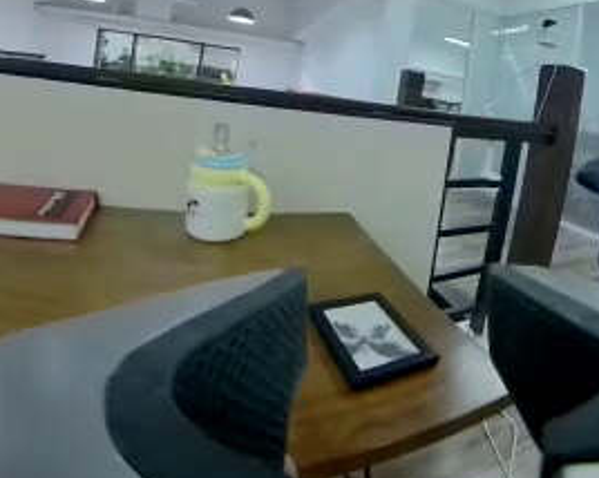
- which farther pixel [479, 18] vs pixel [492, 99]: pixel [492, 99]
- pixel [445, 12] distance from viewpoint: 2.9 metres
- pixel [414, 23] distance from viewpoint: 2.9 metres
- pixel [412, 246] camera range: 1.0 metres
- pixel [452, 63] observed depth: 3.2 metres
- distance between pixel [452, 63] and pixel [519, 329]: 4.1 metres
